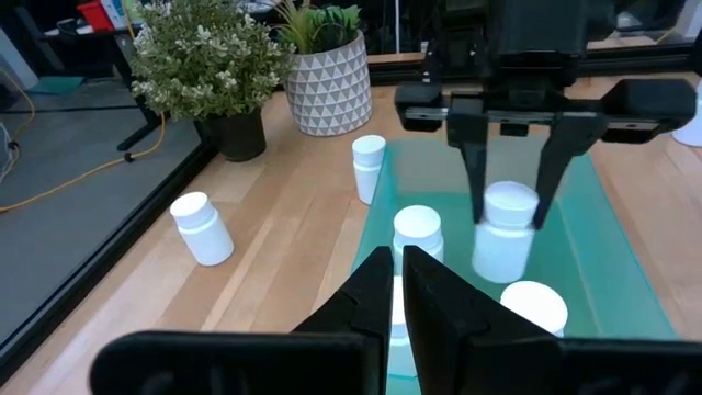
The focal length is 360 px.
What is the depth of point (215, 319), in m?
0.32
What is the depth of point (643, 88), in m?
0.23
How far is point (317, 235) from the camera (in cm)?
38.7
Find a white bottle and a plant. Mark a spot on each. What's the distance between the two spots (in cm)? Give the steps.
White bottle: at (193, 212), depth ≈ 33.6 cm
Plant: at (211, 65), depth ≈ 40.1 cm
Gap in the image plane ≈ 16.5 cm
Depth gap = 40.1 - 33.6 = 6.5 cm
Distance = sqrt(gap in the image plane^2 + depth gap^2) = sqrt(16.5^2 + 6.5^2) = 17.7 cm
